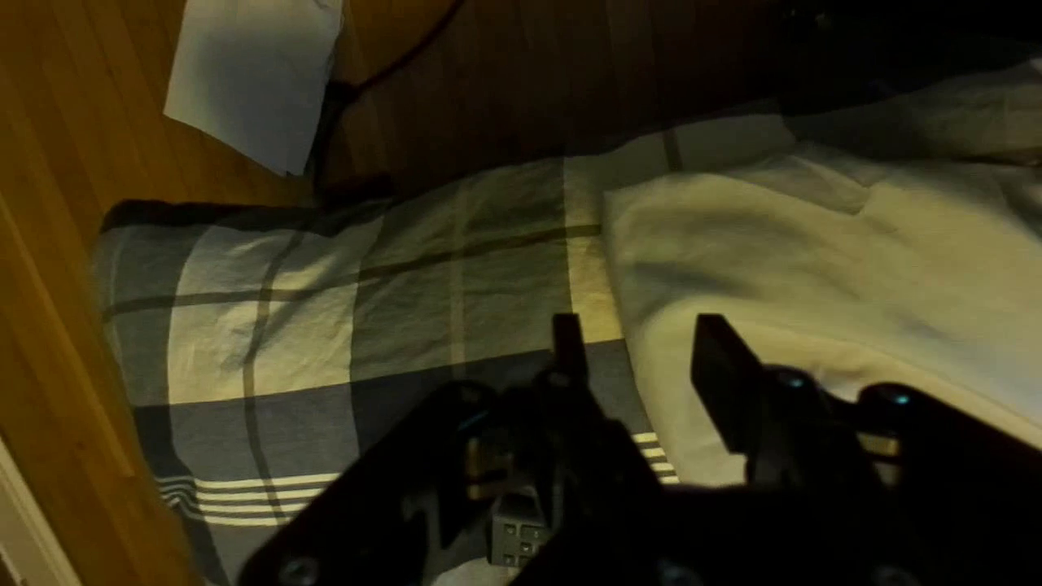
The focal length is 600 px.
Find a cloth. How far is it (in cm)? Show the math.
Location: (255, 43)
Edge pixels: (174, 58), (324, 90)
Size in the image = √((324 - 174)² + (90 - 58)²) = 153 px
True size ≈ 24.4 cm
Depth = focal length · true size / size in the image = 600 · 24.4 / 153 = 95.7 cm
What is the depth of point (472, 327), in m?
0.39
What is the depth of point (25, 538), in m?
1.39
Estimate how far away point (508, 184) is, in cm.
44.7
